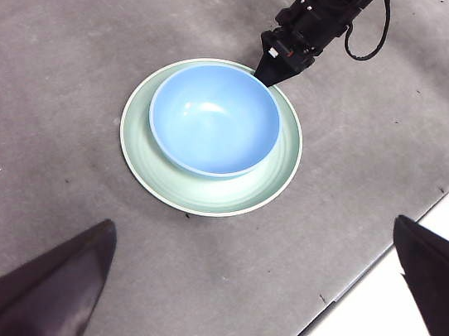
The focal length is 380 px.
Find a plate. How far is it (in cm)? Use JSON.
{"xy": [195, 194], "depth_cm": 39.3}
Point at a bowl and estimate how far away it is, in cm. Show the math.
Position in the image: (214, 116)
Edge pixels: (149, 120), (279, 120)
Size in the image = 279 − 149 = 130 px
True size ≈ 14.3 cm
Depth = focal length × true size ÷ size in the image = 380 × 14.3 ÷ 130 = 41.8 cm
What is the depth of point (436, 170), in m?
0.49
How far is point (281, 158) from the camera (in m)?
0.43
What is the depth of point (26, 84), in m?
0.42
